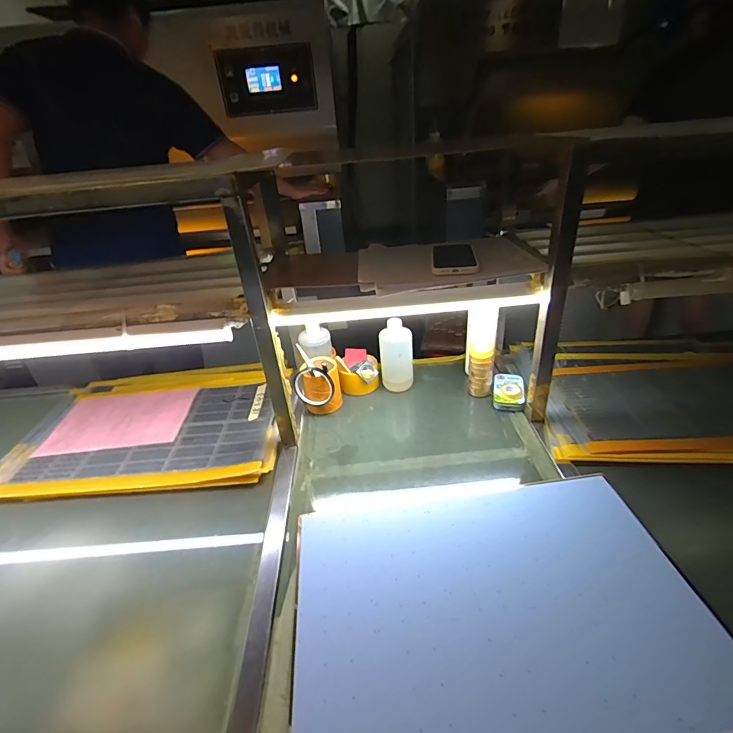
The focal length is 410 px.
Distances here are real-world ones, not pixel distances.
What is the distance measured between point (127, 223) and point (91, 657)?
1227mm

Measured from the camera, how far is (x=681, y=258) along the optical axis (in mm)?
819

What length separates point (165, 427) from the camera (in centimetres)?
89.2

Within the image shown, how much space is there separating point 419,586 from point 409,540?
0.073 m

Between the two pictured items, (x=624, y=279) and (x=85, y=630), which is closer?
(x=85, y=630)

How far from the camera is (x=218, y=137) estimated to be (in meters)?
1.377

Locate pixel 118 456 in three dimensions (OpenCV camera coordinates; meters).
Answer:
(-0.500, 0.181, 0.827)

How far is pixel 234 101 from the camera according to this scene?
1.890m

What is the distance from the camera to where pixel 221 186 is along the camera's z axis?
1.892 feet

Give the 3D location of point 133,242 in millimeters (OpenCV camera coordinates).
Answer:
(-776, -412, 1367)

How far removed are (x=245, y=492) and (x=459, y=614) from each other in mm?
412

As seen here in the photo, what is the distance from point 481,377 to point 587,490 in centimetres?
31.5

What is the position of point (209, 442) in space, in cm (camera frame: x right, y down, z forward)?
(-32.3, 15.7, 84.4)

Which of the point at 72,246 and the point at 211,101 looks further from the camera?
the point at 211,101

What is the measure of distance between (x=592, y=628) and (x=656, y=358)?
0.793 meters

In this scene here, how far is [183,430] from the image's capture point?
0.880 meters

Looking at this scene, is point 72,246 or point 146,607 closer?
point 146,607

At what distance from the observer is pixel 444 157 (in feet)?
6.620

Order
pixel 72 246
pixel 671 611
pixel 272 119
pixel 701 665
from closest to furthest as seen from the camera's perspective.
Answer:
pixel 701 665 < pixel 671 611 < pixel 72 246 < pixel 272 119

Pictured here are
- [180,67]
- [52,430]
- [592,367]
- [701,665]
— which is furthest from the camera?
[180,67]

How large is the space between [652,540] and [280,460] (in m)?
0.629

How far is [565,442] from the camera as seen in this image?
31.25 inches

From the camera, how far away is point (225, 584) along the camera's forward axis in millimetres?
614
